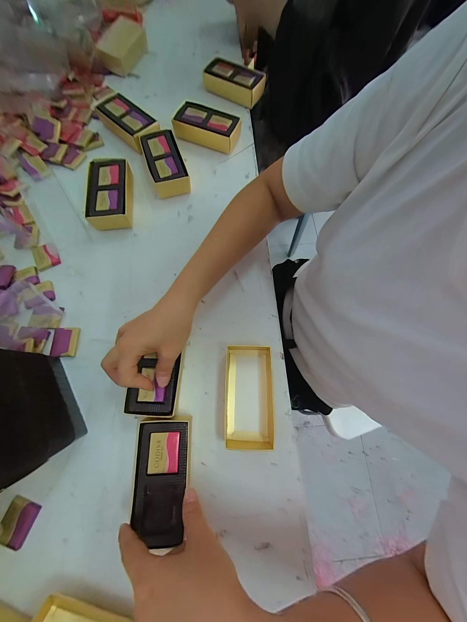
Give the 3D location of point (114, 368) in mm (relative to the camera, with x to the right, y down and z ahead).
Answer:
(-132, 64, 239)

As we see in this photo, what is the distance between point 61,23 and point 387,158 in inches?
29.14

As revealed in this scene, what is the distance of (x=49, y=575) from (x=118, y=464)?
0.360 ft

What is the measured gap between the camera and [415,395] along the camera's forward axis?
0.622 feet

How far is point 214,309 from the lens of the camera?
1.028ft

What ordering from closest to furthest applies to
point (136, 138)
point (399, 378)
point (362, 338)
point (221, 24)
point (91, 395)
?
1. point (399, 378)
2. point (362, 338)
3. point (91, 395)
4. point (136, 138)
5. point (221, 24)

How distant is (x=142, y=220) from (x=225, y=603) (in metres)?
0.426

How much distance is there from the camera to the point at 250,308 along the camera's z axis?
31.9cm

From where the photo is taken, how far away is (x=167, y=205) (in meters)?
0.366

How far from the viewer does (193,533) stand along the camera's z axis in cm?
18.2

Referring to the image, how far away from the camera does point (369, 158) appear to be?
0.660 ft

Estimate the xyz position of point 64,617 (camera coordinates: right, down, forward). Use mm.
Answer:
(-166, 302, 211)

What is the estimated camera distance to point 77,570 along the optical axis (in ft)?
0.730

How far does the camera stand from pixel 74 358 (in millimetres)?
287

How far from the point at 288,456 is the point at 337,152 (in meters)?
0.345

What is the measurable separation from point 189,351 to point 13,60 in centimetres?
71.6

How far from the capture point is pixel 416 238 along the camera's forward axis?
18.0 cm

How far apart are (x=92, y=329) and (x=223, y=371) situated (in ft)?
0.636

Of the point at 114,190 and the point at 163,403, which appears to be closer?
the point at 163,403

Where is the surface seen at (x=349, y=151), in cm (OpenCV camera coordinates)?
(11.3, -15.6, 21.0)

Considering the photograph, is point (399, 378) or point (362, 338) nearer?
point (399, 378)

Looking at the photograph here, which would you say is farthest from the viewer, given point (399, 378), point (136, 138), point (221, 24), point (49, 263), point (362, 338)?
point (221, 24)

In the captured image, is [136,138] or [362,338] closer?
[362,338]
